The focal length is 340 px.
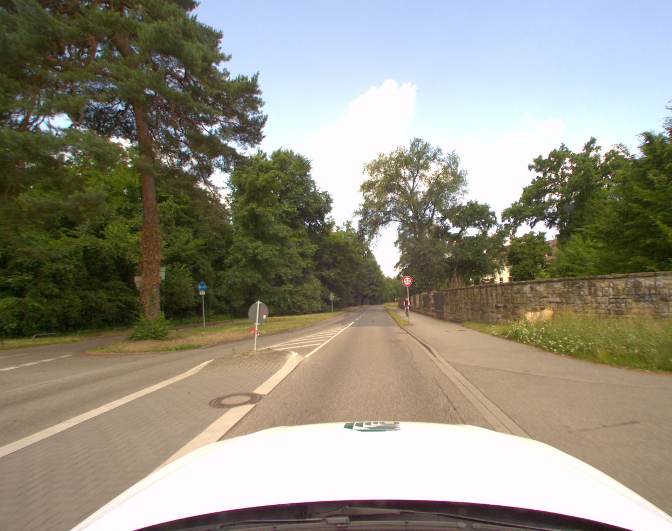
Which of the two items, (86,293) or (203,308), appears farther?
(203,308)

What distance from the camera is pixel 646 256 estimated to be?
35.9 feet

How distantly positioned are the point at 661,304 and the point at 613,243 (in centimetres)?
595

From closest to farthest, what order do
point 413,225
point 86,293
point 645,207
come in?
point 645,207, point 86,293, point 413,225

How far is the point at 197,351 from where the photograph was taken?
12.5m

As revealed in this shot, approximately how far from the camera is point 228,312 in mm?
42658

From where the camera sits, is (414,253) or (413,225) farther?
(413,225)

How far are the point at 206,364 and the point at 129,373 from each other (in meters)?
1.94

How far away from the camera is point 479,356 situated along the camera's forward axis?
777cm

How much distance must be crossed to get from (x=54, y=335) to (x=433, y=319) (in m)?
21.3

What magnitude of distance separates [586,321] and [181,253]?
29.9m

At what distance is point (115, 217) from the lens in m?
13.0

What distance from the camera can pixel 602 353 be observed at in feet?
20.7

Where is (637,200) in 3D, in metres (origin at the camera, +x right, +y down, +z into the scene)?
(11.51, -2.45, 12.11)

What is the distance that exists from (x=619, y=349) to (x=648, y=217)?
7919mm

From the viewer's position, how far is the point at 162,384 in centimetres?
670

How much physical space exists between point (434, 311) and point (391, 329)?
32.6 feet

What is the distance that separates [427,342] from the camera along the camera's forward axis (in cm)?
1037

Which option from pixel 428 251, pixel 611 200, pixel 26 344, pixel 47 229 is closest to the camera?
pixel 47 229

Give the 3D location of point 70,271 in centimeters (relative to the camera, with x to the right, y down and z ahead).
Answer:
(-1487, 41, 2086)

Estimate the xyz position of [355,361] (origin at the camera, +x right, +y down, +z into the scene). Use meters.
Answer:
(0.50, 2.23, 7.80)

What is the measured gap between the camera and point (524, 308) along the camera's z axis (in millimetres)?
13327

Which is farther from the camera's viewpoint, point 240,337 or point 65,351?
point 240,337
